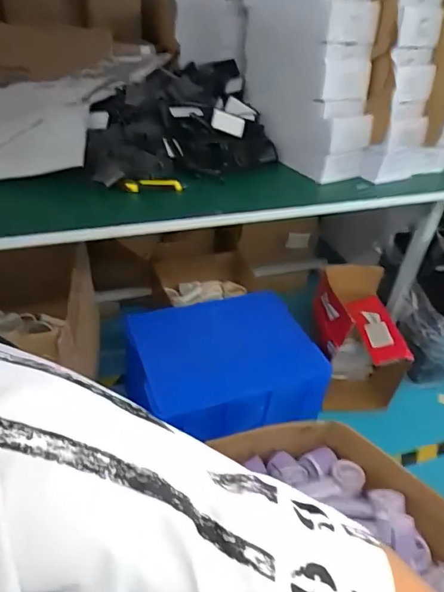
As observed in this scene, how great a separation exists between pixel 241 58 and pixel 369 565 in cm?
138.5

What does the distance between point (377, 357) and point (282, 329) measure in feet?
1.079

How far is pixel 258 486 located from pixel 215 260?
147.8 centimetres

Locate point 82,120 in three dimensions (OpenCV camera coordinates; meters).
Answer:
(-0.384, -0.480, 1.226)

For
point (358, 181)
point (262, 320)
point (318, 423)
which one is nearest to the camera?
point (318, 423)

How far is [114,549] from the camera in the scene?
0.182 m

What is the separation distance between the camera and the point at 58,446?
0.175 meters

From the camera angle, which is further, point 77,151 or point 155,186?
point 77,151

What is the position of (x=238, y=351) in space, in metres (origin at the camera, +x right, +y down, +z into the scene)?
(0.047, 0.158, 1.278)

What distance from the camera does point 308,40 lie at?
1009mm

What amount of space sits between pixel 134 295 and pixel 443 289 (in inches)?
42.03

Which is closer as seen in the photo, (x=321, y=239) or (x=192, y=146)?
(x=192, y=146)

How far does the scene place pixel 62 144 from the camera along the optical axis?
46.59 inches

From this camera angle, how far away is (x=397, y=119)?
1.052 m

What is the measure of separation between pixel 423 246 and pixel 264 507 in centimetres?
135.4

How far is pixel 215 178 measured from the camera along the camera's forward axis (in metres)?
1.102

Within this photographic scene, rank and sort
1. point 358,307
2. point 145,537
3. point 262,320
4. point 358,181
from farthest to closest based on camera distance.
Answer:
point 358,307 > point 262,320 > point 358,181 > point 145,537

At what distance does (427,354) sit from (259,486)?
1400 mm

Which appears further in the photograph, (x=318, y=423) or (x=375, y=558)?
(x=318, y=423)

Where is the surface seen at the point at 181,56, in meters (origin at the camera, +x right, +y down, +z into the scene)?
(-0.149, -0.882, 1.649)

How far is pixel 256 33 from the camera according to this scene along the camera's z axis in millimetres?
1261

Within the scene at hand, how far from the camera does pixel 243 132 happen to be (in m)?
1.176

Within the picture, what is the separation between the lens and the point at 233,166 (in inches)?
46.26
